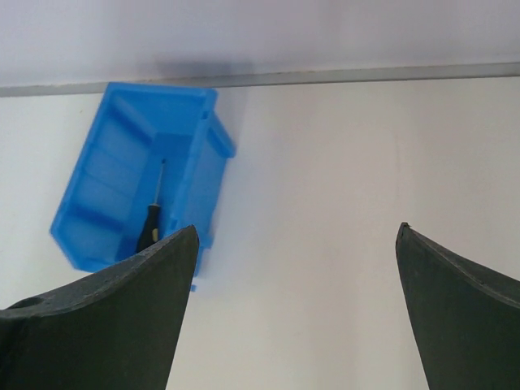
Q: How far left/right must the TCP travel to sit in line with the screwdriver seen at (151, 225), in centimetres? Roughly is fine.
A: left: 20 centimetres
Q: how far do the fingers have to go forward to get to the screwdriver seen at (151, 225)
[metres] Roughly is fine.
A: 0.19 metres
